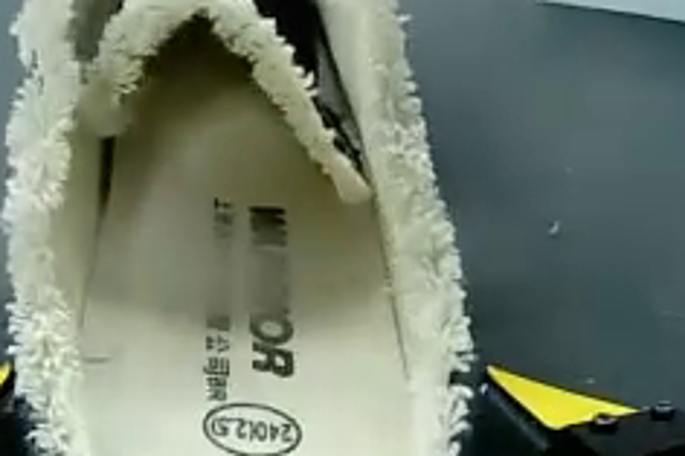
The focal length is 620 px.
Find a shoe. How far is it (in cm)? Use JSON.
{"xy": [239, 320], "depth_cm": 12.2}
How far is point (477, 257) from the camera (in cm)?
17.9
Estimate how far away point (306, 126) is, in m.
0.129
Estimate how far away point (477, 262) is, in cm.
17.7
